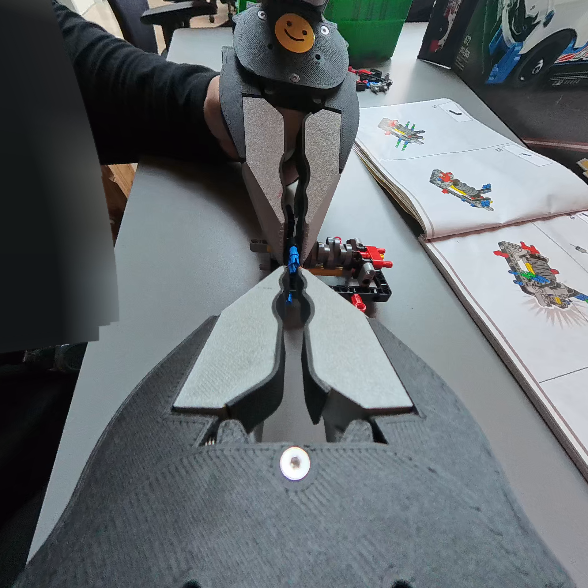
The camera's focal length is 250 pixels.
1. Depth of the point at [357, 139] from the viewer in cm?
around 31.2 centimeters
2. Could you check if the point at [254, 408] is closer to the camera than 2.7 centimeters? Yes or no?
no
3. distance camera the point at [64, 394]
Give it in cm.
around 20.3 centimeters
